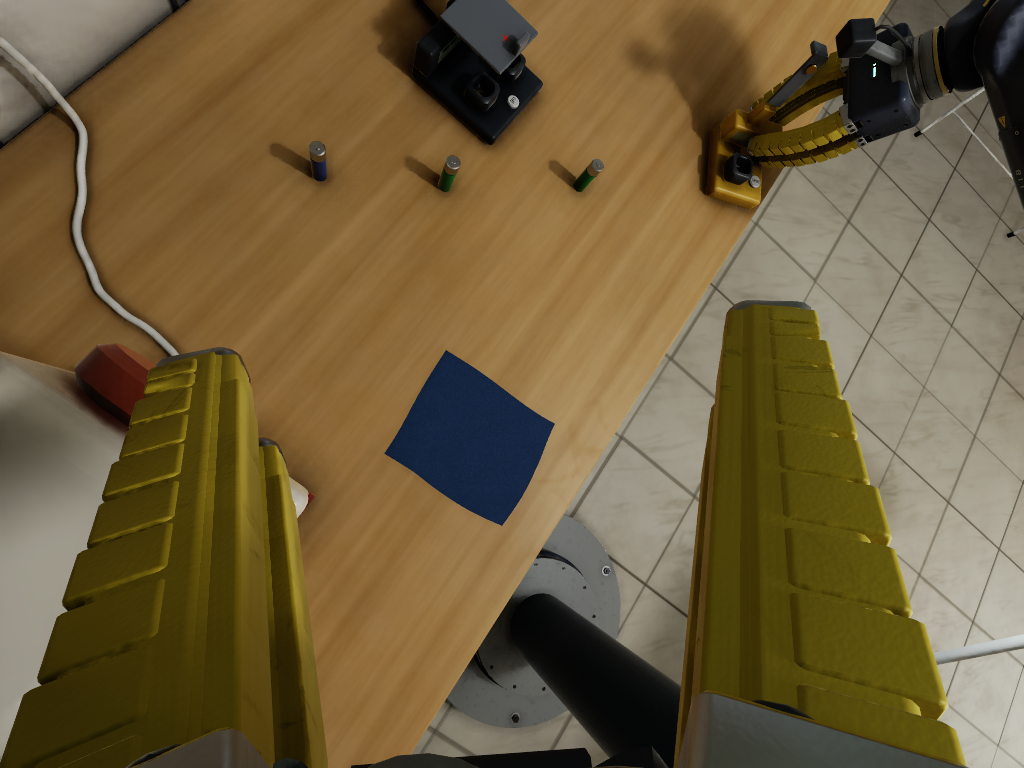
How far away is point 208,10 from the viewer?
50.0 centimetres

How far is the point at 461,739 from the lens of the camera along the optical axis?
1.308 metres

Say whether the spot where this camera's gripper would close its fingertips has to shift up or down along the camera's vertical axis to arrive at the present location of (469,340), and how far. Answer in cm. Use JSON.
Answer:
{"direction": "up", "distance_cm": 4.7}

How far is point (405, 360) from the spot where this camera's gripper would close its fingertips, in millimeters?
384

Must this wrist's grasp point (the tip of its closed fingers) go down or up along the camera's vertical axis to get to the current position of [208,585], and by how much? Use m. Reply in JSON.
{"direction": "down", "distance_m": 0.026}

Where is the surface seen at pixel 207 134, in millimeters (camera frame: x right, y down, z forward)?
(-282, -231, 487)

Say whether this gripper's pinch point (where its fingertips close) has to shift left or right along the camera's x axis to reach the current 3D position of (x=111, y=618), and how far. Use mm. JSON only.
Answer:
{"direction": "left", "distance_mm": 46}

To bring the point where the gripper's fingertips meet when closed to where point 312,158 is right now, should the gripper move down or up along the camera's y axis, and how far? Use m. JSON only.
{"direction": "up", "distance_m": 0.205}

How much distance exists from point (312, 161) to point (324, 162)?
0.034 ft

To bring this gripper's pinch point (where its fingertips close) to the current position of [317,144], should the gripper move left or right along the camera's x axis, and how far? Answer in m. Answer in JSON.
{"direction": "left", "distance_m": 0.167}

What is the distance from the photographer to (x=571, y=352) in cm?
57.3

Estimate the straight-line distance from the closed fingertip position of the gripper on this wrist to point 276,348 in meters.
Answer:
0.398

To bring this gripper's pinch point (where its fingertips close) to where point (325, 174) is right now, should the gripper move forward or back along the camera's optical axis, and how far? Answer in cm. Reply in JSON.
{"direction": "forward", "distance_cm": 35.8}

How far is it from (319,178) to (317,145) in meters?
0.045

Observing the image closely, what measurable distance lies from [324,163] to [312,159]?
12 mm

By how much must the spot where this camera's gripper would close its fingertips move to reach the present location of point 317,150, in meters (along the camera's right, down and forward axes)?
(-0.166, -0.209, 0.320)

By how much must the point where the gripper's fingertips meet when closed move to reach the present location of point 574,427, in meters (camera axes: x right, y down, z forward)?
(0.073, 0.045, 0.417)

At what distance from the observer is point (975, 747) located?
5.930ft

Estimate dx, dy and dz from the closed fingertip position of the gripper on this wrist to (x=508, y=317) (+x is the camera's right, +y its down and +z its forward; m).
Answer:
(0.003, -0.072, 0.409)

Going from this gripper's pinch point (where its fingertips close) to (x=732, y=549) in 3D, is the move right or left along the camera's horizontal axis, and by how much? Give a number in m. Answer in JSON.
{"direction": "right", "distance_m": 0.036}
